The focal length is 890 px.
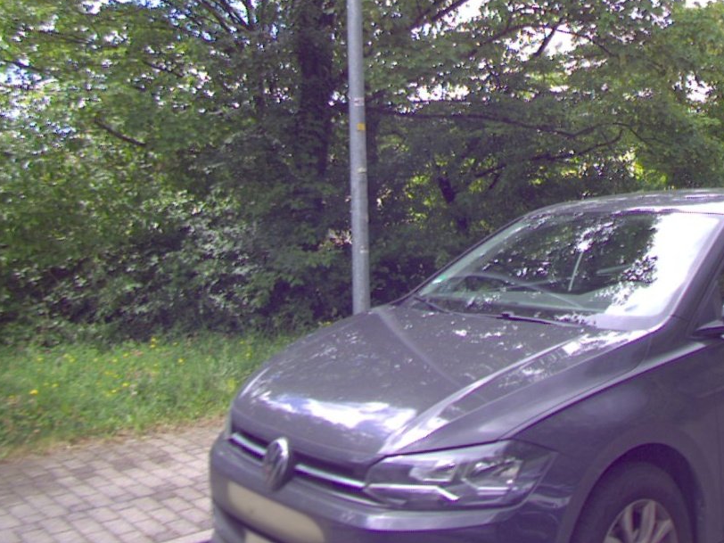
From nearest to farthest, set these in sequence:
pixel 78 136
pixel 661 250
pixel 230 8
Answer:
pixel 661 250 < pixel 78 136 < pixel 230 8

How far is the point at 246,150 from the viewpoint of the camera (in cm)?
1030

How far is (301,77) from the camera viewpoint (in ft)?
34.0

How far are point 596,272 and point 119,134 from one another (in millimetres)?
6851

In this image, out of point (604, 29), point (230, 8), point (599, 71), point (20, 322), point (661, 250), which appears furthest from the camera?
point (230, 8)

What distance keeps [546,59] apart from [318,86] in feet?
15.5

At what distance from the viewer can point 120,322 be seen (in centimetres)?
1153

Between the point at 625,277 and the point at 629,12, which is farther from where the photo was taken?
the point at 629,12

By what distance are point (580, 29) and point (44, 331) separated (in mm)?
6332

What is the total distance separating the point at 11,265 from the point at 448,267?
7255 millimetres

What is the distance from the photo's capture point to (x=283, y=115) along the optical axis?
10.5 meters

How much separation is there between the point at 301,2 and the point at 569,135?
3.91 meters

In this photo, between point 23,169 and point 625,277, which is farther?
point 23,169

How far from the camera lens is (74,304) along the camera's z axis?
10.3m

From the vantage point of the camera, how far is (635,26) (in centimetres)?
853

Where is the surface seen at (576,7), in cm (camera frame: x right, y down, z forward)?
(211, -249, 835)

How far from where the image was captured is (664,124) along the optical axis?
10.2 m

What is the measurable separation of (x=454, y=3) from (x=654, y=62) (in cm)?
418

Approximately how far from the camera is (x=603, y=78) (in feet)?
35.4

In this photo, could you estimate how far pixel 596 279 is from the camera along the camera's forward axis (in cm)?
476

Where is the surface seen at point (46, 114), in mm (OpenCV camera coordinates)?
(-3215, -1565, 9295)

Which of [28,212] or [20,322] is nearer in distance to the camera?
[28,212]

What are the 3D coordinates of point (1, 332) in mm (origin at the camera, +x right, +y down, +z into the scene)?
(-3708, 576, 9679)
